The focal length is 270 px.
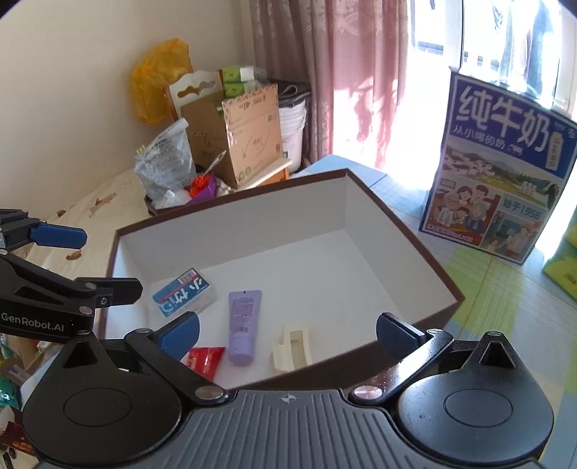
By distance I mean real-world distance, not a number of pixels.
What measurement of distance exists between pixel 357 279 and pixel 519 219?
29.2cm

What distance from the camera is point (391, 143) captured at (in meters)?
1.374

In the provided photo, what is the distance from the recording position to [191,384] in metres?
0.057

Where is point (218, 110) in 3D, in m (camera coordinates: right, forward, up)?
(-0.276, 0.972, 0.492)

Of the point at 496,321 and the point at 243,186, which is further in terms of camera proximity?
the point at 243,186

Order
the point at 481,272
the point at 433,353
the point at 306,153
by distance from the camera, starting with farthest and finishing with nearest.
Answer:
the point at 306,153, the point at 481,272, the point at 433,353

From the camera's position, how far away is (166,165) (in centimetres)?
102.1

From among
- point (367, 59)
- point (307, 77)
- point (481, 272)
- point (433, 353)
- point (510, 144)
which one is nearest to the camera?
point (433, 353)

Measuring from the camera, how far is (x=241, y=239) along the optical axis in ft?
1.310

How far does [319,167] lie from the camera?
61.5 cm

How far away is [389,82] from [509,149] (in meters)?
1.129

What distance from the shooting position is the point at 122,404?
4.4 centimetres

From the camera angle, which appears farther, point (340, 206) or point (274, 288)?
point (340, 206)

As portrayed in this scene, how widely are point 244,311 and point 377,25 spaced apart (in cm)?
137.9

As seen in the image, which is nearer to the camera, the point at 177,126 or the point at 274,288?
the point at 274,288

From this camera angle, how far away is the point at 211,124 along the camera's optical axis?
3.361 feet

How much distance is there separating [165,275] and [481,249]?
53.5 centimetres

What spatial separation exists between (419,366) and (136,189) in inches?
56.63

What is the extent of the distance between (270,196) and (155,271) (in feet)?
0.687

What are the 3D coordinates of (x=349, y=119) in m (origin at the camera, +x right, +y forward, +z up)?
(0.351, 1.440, 0.665)

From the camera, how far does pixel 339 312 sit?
33.9cm

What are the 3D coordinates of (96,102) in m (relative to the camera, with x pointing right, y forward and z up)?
(-1.055, 1.092, 0.750)

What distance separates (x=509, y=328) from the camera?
279 mm
